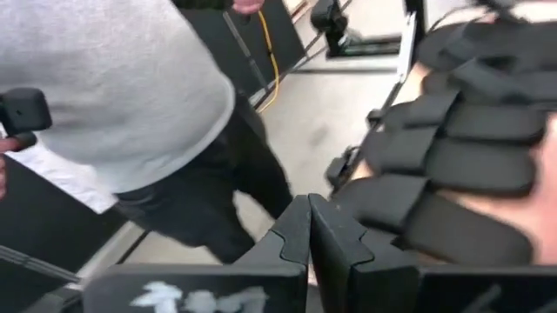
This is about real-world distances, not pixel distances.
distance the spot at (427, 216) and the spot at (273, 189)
Roughly 24.2 inches.
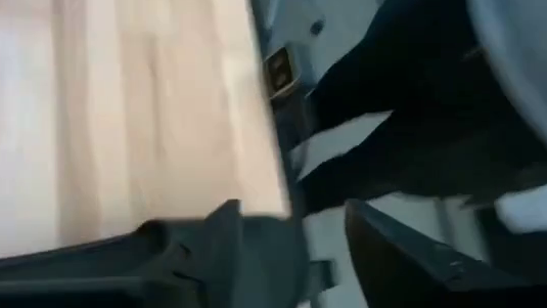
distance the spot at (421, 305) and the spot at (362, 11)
Roughly 88.2 inches.
